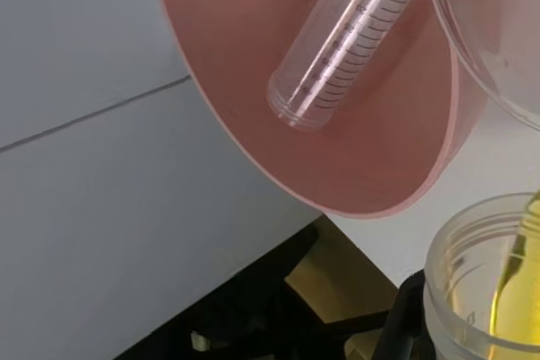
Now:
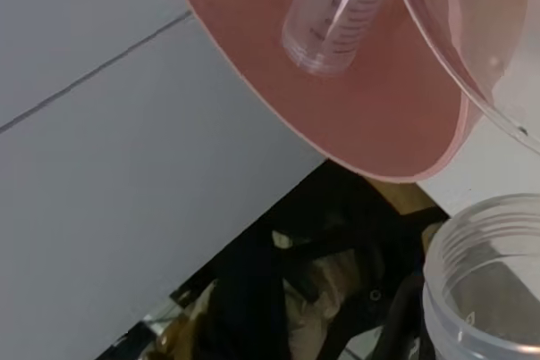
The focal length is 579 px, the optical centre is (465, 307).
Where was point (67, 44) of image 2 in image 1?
[33, 98]
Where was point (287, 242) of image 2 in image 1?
[204, 345]
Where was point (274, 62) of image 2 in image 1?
[257, 114]
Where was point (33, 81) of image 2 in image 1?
out of view
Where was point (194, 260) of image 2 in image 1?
[108, 349]
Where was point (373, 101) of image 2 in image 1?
[348, 153]
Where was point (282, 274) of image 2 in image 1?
out of view
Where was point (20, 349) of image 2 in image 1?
out of view
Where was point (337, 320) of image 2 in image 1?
out of view
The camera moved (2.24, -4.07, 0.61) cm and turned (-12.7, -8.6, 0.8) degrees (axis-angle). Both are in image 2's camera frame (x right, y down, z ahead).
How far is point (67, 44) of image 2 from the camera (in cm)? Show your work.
Match in image 1: (33, 98)
Lens distortion: too large to triangulate
Depth by eye ≈ 31.1 cm
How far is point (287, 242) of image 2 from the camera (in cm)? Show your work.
Match in image 1: (204, 345)
Lens distortion: small
Without the rotation = (204, 345) rotated by (12.7, 8.6, -0.8) degrees = (301, 220)
Disparity in y = 220 - 242 = -22 px
Pixels from centre = 220 - 307 = -87 px
Depth = (focal length · move down - pixels from centre · move ahead) / disparity = (579 · (-4.07) - (-87) · 0.61) / (-22) = (-2356.53 - (-53.07)) / (-22) = -2303.46 / (-22) = 104.7 cm
